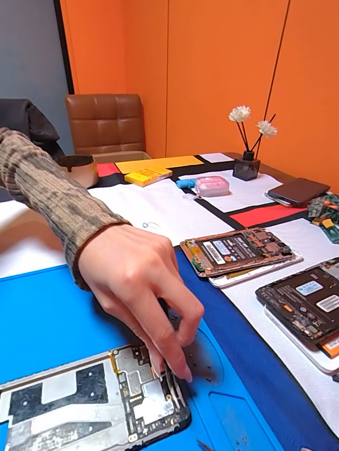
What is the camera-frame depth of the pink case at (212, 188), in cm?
51.1
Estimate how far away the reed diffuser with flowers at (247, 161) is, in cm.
57.1
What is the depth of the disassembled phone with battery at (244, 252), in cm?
33.5
